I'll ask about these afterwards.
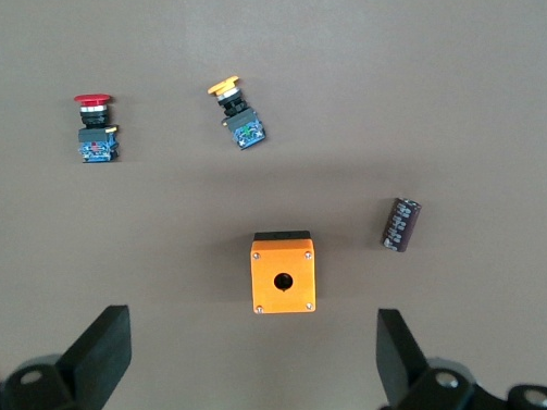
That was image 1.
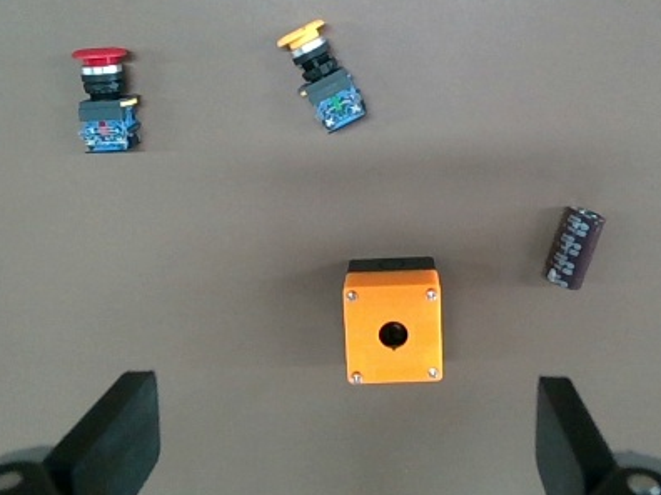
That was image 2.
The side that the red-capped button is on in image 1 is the left.
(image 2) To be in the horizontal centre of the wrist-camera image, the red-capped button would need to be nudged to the right.
